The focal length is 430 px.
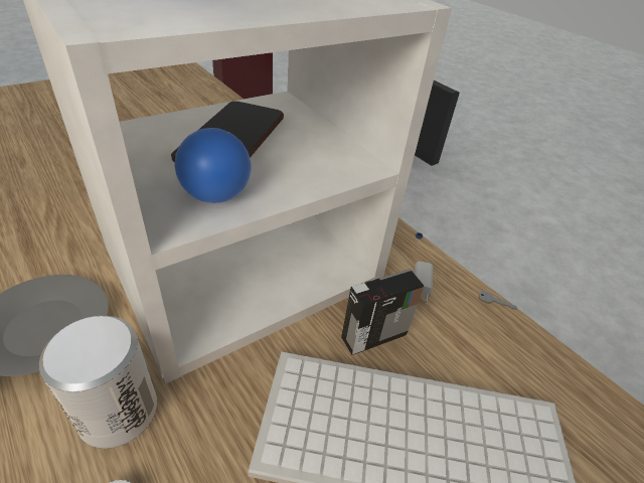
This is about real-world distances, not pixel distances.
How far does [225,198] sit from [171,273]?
21.4cm

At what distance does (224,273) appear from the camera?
1.838 feet

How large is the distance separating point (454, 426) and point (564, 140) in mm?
2426

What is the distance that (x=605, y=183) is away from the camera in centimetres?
208.1

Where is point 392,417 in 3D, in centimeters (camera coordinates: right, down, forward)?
(7.1, 17.6, 43.3)

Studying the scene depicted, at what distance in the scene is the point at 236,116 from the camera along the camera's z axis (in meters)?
0.523

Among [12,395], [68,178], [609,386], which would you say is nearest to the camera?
[12,395]

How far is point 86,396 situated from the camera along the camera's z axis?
340mm

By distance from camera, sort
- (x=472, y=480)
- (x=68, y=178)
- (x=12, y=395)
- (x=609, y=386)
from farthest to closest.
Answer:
(x=68, y=178) → (x=609, y=386) → (x=12, y=395) → (x=472, y=480)

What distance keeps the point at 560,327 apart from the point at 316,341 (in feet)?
3.833

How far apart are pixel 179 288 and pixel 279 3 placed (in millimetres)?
345

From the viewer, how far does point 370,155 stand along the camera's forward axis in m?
0.495

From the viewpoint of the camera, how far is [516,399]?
0.462 m

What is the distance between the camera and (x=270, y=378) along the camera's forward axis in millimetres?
472

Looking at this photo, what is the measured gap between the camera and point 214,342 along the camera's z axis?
480 mm

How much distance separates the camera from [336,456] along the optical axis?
0.403 metres

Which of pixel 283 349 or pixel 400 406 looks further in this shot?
pixel 283 349

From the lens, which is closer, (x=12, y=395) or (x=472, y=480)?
(x=472, y=480)

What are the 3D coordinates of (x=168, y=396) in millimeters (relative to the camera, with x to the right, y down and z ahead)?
(-158, 161, 447)

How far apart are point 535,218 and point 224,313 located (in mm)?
1659

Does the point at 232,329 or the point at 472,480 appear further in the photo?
the point at 232,329

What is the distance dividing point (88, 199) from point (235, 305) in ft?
1.102

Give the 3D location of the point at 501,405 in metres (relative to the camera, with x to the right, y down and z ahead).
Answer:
(0.188, 0.171, 0.453)
